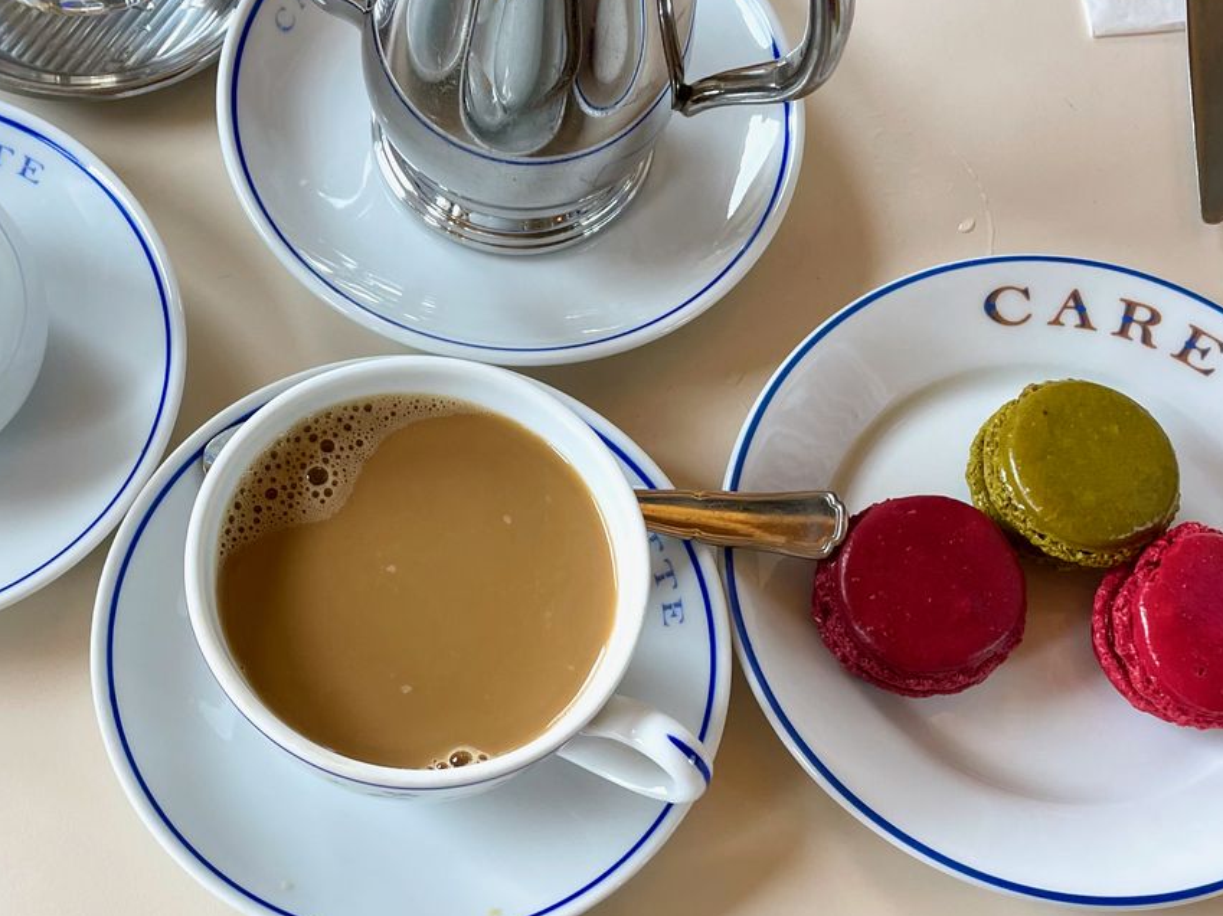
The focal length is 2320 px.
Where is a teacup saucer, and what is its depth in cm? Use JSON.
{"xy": [355, 833], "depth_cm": 53.1}
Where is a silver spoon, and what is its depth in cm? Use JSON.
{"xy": [713, 516], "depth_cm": 54.7}
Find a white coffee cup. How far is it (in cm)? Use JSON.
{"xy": [589, 716], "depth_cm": 49.6}
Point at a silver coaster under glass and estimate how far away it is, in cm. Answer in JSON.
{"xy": [88, 38], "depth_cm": 61.6}
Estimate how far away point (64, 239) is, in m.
0.582
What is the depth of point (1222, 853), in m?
0.544
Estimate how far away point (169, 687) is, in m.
0.537
